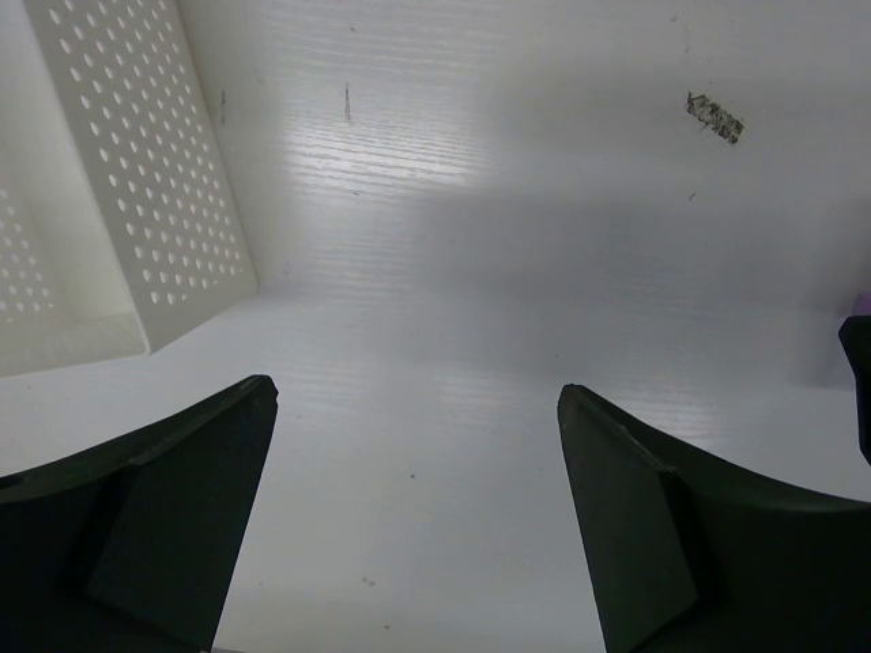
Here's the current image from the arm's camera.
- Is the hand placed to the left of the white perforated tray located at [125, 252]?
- No
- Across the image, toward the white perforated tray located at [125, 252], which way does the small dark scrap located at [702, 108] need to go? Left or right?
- Left
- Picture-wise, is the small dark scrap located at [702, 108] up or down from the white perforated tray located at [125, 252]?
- Up
